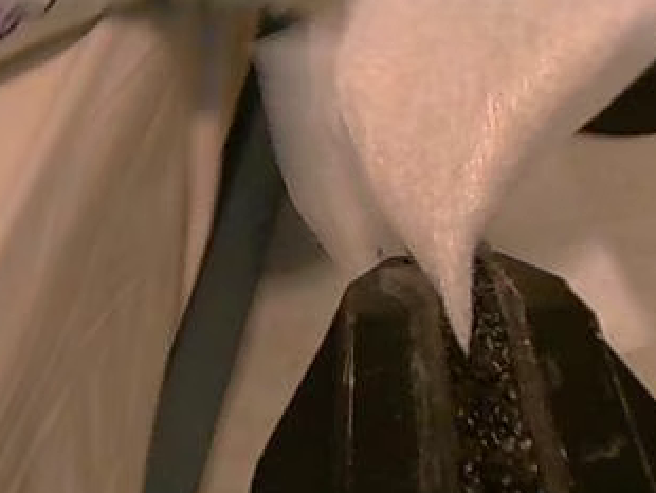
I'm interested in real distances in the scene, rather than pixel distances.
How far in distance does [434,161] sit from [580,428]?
0.033 metres

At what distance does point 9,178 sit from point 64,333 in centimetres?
9.5

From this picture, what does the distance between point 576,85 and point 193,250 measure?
596mm

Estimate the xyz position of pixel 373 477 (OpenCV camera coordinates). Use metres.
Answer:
(0.003, 0.017, 0.063)

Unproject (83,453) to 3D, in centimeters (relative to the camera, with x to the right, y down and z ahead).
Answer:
(-14.8, 12.6, 53.4)

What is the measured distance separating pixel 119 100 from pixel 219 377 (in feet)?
1.274

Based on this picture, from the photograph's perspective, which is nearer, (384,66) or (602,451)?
(602,451)

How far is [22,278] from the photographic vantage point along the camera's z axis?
1.555 ft

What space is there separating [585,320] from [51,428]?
47.4cm

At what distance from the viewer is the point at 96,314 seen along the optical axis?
1.763 ft

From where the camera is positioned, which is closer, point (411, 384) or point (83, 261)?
point (411, 384)

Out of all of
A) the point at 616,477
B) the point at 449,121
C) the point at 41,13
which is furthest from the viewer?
the point at 41,13

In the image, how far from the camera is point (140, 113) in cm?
57.6

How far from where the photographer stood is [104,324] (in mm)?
549

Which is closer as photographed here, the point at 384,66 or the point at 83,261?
the point at 384,66

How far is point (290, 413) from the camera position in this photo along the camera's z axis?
0.236ft

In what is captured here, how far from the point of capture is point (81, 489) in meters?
0.533

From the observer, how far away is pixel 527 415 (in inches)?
2.62

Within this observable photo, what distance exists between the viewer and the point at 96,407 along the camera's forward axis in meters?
0.544

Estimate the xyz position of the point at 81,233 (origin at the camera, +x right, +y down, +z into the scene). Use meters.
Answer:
(-0.147, -0.008, 0.517)

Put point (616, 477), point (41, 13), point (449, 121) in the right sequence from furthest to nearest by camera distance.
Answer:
point (41, 13)
point (449, 121)
point (616, 477)

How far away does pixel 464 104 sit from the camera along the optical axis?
93 mm
